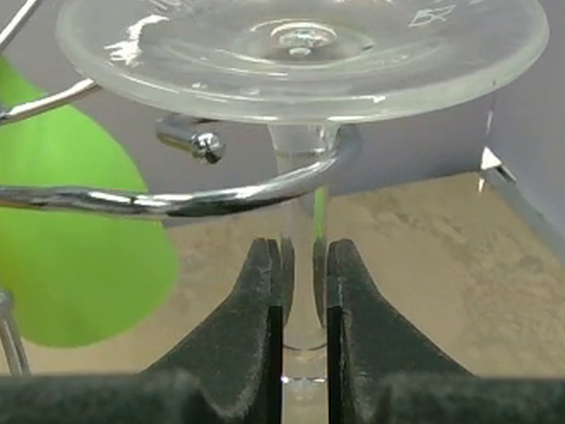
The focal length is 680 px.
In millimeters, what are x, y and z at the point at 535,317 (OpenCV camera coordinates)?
(206, 86, 542)

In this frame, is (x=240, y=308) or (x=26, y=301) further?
(x=26, y=301)

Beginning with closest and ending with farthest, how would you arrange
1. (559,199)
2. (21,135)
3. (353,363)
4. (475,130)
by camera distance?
(353,363)
(21,135)
(559,199)
(475,130)

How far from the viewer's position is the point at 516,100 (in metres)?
0.69

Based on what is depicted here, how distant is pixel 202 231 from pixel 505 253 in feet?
0.93

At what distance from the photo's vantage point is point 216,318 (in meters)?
0.10

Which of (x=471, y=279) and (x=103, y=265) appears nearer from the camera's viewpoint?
(x=103, y=265)

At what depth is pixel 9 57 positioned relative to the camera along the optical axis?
57.5 cm

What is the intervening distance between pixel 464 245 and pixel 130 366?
1.023ft

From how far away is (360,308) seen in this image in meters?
0.10

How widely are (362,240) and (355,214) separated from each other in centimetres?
4.2

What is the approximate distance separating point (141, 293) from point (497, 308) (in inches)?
13.57

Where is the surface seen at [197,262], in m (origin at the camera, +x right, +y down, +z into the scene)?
(-0.076, 0.045, 0.616)

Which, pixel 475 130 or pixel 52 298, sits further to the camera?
pixel 475 130

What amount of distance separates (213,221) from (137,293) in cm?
35.7

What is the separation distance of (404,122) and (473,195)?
10.8 cm

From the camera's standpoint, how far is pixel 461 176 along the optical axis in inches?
27.95

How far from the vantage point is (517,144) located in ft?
2.31

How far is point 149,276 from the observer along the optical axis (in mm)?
312

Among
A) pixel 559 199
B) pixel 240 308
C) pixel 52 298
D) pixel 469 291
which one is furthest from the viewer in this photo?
pixel 559 199

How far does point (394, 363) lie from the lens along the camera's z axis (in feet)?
0.27

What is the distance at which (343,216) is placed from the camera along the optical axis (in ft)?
2.18

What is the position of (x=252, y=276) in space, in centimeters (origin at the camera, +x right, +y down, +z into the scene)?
(-0.5, 1.1, 11.9)
